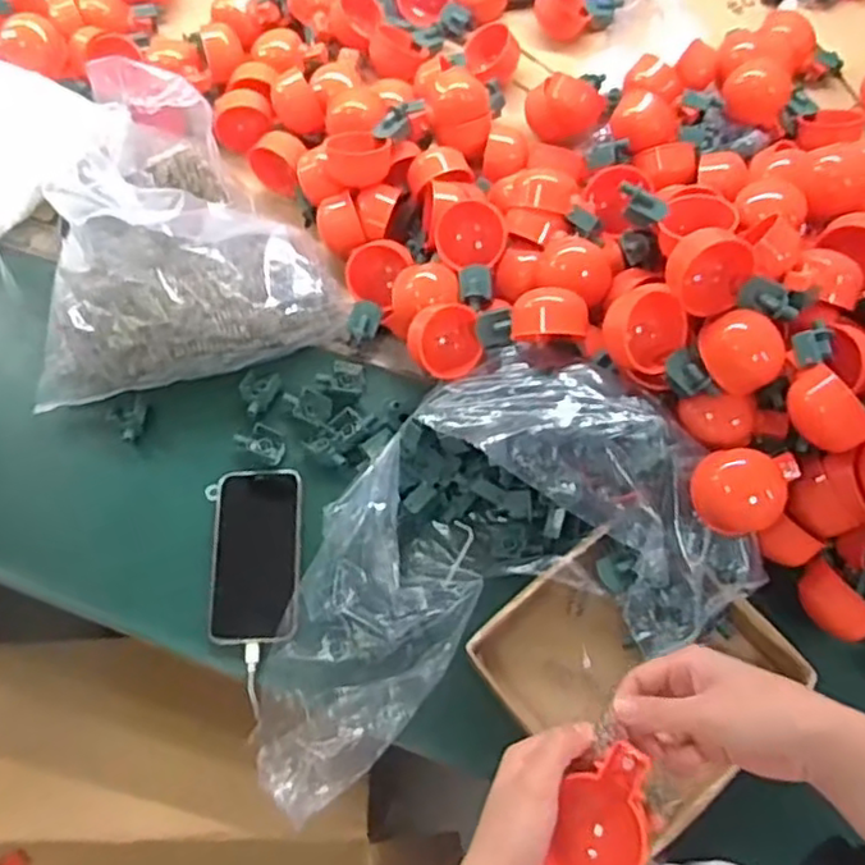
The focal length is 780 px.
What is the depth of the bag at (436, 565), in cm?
60.9
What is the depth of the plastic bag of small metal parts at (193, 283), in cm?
72.6
